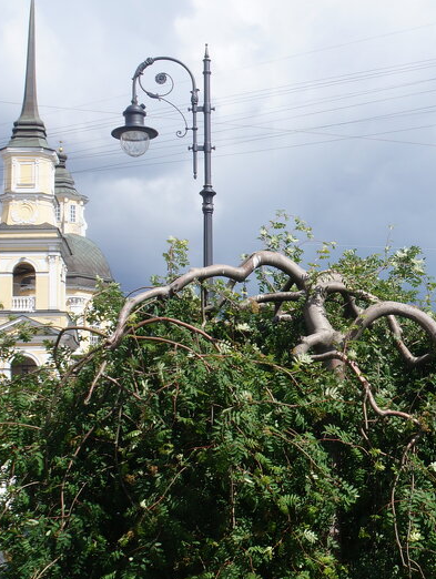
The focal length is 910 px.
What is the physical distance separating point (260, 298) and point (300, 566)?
10.7 ft

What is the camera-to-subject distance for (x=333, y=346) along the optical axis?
9969 mm

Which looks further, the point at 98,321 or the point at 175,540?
the point at 98,321

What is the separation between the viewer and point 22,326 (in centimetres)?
941

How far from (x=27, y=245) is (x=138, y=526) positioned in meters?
48.8

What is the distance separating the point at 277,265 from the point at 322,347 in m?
1.14

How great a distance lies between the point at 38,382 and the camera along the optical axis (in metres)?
9.54

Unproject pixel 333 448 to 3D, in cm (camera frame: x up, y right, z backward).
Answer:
(-164, 119, -937)

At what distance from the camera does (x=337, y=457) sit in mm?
9390

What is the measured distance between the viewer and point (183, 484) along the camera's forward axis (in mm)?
8465

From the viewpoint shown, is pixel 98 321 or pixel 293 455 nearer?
pixel 293 455

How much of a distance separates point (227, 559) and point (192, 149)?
7.53 meters

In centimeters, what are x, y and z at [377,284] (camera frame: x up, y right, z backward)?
(6, 194, -1116)

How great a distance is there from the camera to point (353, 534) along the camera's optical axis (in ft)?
30.7

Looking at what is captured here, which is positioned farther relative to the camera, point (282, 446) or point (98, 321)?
point (98, 321)

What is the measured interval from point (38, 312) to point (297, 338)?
43.7 metres

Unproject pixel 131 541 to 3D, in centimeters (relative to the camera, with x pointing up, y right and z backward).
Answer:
(-240, -82, -857)

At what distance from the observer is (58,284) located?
183ft

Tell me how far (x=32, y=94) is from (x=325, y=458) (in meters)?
55.6

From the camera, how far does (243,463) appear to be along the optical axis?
8324 mm

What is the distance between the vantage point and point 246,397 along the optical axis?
8295 mm
